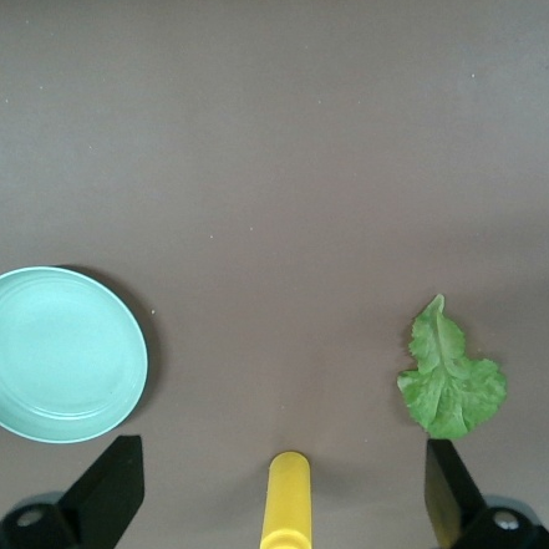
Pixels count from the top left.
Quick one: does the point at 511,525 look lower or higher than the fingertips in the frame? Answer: lower
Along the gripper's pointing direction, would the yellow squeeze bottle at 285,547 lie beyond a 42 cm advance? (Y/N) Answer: N
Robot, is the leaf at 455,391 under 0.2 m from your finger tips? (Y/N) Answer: N
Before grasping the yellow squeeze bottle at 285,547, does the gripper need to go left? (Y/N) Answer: Y
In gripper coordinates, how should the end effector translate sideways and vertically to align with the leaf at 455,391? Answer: 16.8 cm to the right / 11.8 cm down
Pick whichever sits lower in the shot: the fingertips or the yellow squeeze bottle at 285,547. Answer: the yellow squeeze bottle at 285,547
